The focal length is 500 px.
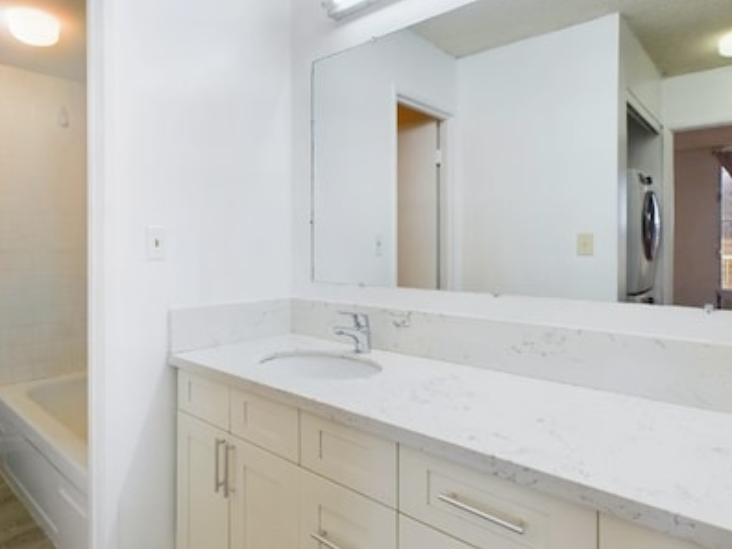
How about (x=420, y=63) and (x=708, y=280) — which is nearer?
(x=708, y=280)

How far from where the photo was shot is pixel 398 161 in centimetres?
175

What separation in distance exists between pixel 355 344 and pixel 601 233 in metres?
0.80

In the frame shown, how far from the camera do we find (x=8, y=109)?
256 cm

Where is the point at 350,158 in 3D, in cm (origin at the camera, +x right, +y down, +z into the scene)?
(-7, -44, 186)

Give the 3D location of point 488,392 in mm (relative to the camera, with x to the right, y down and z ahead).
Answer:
(291, 289, 1260)

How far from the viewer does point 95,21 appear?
1.39 metres

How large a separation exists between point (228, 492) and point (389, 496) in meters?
0.59

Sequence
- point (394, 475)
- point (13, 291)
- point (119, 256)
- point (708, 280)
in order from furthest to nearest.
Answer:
point (13, 291) > point (119, 256) > point (708, 280) > point (394, 475)

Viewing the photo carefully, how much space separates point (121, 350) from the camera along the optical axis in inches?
57.4

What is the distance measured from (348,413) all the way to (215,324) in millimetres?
800

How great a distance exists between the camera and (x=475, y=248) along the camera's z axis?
157 cm

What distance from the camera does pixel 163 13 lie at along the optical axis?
1.54 m

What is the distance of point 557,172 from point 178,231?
117 cm

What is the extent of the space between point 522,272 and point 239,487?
100 cm

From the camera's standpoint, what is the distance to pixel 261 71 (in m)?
1.86

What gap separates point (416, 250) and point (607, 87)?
2.29 feet

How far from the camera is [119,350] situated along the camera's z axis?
4.77 feet

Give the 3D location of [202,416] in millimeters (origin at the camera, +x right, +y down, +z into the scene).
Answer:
(-511, 439, 1489)

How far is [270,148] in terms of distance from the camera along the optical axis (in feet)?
6.25

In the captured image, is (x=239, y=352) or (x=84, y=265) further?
(x=84, y=265)

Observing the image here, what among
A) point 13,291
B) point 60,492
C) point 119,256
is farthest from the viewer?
point 13,291

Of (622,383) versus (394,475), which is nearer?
(394,475)
